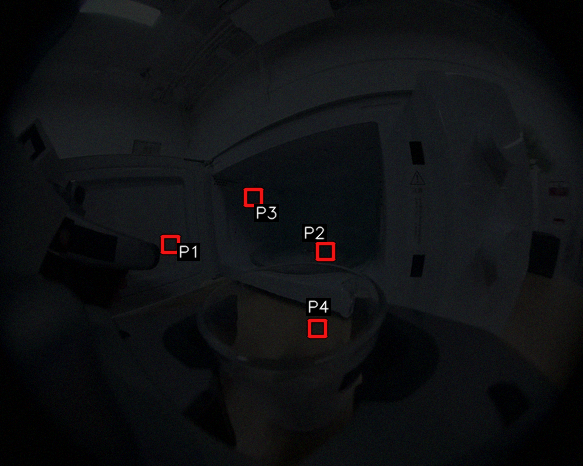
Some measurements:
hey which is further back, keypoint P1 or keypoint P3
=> keypoint P3
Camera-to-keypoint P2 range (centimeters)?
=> 31.5
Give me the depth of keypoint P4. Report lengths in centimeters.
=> 14.6
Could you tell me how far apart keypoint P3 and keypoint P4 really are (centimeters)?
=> 32.8
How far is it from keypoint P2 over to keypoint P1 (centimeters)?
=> 31.6
